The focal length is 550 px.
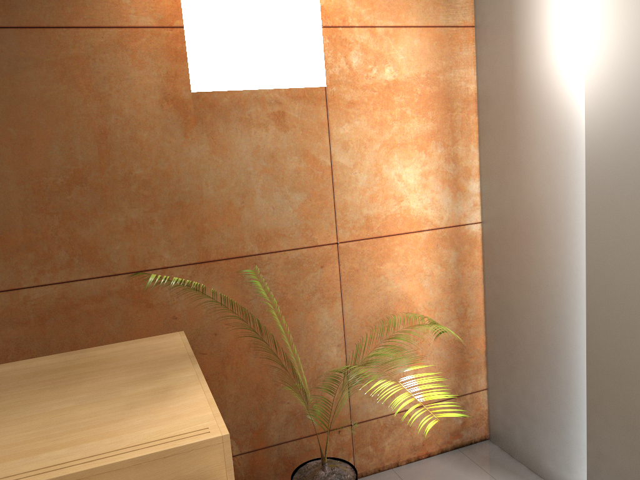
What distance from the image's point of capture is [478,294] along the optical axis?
2921 millimetres

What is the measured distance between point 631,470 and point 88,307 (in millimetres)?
2177

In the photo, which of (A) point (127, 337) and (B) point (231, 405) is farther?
(B) point (231, 405)

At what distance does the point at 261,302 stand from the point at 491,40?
1.63 m

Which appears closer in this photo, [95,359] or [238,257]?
[95,359]

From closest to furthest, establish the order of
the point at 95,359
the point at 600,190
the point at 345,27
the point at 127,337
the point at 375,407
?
1. the point at 600,190
2. the point at 95,359
3. the point at 127,337
4. the point at 345,27
5. the point at 375,407

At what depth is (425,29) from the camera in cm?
263

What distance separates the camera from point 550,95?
2.31 meters

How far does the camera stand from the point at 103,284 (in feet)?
7.41

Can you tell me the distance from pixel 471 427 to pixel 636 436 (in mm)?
1099

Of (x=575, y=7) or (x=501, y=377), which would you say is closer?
(x=575, y=7)

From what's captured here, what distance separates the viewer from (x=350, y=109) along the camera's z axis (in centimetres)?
254

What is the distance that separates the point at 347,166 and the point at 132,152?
946 mm

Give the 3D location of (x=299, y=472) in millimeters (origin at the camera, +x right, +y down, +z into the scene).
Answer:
(-92, 1019, 2433)

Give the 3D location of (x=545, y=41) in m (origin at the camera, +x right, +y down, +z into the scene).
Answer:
(0.94, -0.82, 2.30)

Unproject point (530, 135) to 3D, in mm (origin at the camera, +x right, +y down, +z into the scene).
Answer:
(931, -461, 2453)

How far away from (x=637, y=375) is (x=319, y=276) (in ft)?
4.35

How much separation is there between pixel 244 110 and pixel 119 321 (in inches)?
40.6

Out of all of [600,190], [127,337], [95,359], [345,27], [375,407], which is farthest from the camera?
[375,407]

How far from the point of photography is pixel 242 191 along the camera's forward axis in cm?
241

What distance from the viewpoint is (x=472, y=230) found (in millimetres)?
2859

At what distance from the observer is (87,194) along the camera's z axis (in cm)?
220

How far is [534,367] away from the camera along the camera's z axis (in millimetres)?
2632
